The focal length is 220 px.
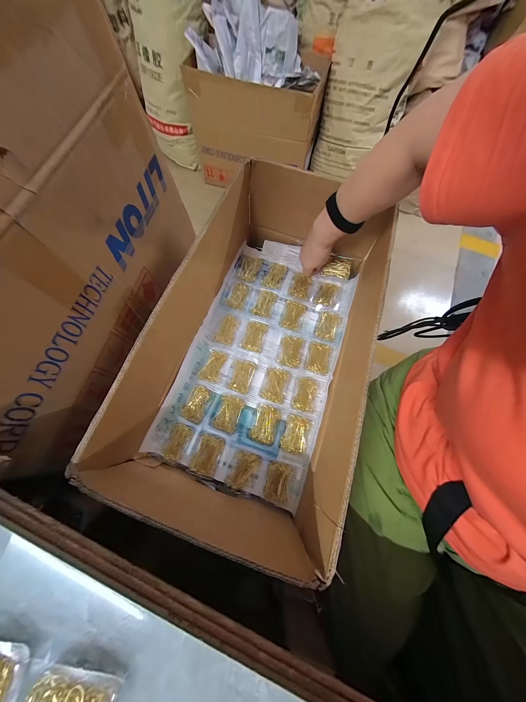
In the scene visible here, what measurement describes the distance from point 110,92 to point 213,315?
0.381m

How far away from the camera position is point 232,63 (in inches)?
44.22

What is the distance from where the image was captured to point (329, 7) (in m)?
1.036

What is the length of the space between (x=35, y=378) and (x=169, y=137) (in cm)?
177.6

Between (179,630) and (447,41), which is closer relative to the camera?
(179,630)

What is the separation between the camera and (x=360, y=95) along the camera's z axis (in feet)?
3.381

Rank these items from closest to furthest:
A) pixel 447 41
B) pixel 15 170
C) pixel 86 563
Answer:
1. pixel 86 563
2. pixel 15 170
3. pixel 447 41

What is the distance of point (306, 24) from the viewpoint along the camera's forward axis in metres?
1.086

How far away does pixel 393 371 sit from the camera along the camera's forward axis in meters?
0.438

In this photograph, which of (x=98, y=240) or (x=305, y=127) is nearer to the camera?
(x=98, y=240)

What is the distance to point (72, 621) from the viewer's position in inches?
6.68

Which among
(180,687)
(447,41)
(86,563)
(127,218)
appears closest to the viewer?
(180,687)

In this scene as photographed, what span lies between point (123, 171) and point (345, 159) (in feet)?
4.115

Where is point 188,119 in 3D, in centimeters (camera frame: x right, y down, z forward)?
(-42.8, -133.2, 129.3)

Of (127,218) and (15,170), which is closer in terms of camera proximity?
(15,170)

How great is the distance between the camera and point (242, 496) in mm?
429

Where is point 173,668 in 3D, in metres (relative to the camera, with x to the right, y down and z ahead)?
(-0.065, 0.229, 0.162)

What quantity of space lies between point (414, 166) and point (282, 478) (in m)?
0.511

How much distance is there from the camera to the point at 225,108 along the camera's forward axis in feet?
3.544

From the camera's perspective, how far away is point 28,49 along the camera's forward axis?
0.224 m

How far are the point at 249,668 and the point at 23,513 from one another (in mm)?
227

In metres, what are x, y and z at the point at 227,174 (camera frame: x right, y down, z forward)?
(-0.220, -1.090, 1.384)

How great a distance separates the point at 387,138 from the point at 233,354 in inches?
17.02
